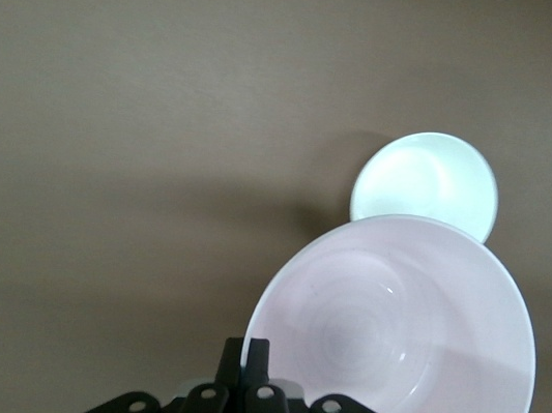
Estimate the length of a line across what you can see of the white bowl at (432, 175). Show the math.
True span ≈ 12.0 cm
Opposite edges: (361, 170), (496, 193)
Apparent span = √((496 − 361)² + (193 − 170)²) = 137 px
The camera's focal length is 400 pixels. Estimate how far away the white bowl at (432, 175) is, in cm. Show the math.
Distance from the camera = focal length × true span / apparent span = 400 × 12.0 / 137 = 35.0 cm
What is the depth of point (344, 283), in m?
0.18
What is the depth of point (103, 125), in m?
0.34
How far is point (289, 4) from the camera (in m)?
0.33
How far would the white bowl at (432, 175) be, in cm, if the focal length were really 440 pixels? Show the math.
Distance from the camera = focal length × true span / apparent span = 440 × 12.0 / 137 = 38.5 cm
